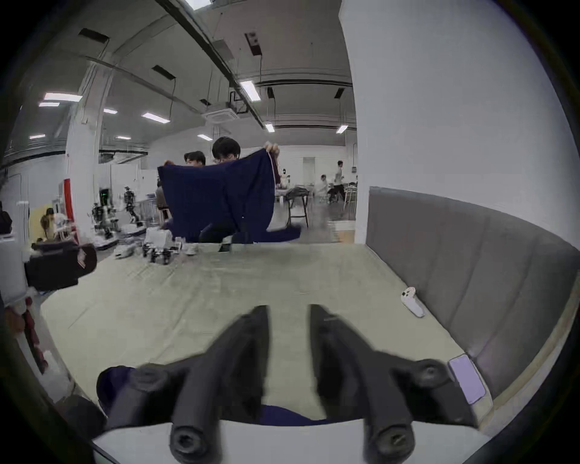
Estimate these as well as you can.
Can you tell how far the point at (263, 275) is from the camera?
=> 73.2 cm.
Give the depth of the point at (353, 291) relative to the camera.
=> 60.3 cm.
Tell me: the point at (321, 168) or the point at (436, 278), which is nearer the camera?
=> The point at (436, 278).
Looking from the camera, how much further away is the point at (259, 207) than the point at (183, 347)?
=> 48.6 cm.
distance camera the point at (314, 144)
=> 789.6 cm.
